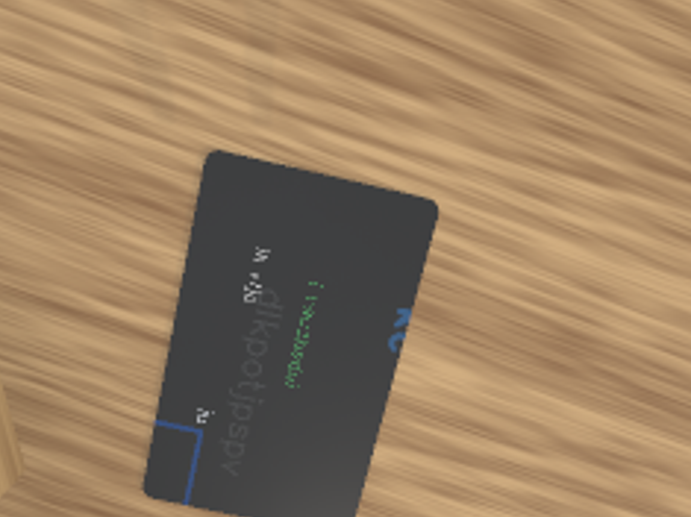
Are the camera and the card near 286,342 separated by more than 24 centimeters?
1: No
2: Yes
1

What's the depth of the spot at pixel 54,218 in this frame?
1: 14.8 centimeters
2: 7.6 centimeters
1

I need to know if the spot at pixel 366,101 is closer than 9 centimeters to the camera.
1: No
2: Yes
1

